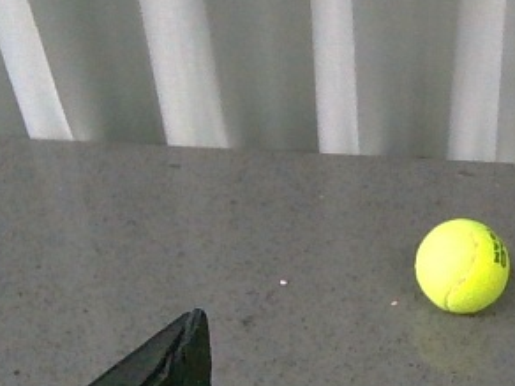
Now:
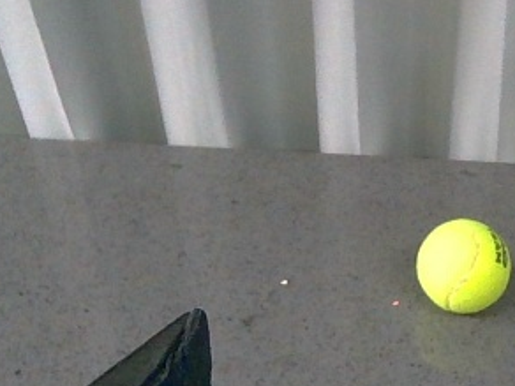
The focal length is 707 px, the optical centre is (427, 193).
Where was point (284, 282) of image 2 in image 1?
[283, 282]
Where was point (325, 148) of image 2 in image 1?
[324, 149]
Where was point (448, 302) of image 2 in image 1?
[447, 302]
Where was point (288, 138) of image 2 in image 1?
[287, 138]
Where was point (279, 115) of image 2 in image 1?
[278, 116]
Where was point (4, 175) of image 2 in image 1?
[3, 176]
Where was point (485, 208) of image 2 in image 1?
[484, 208]
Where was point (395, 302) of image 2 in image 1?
[394, 302]
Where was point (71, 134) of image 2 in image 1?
[70, 135]
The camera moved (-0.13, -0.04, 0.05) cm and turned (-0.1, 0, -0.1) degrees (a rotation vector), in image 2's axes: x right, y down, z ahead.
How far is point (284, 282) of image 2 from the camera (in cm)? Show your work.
Same point in image 1: (283, 282)
Lens distortion: small
With the camera's turn undone = (283, 282) rotated by (0.1, 0, 0.1) degrees = (283, 280)
Disparity in y = 280 - 282 = -2 px, too small to triangulate
Depth by eye ≈ 52.7 cm
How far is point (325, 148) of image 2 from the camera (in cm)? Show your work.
Same point in image 1: (324, 149)
Lens distortion: small
With the camera's turn undone = (324, 149) rotated by (0.1, 0, 0.1) degrees = (324, 148)
Disparity in x = 324 - 325 = -1 px, too small to triangulate
Depth by eye ≈ 71.5 cm
